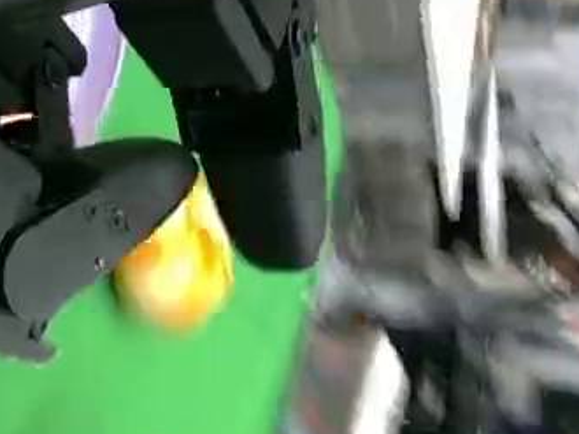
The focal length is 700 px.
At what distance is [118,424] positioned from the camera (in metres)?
0.420

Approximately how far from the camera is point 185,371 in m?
0.497

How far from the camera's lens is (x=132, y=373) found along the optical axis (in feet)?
1.420

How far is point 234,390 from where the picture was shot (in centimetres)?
58.0

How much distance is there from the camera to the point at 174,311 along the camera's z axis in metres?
0.415

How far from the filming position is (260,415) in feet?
2.092
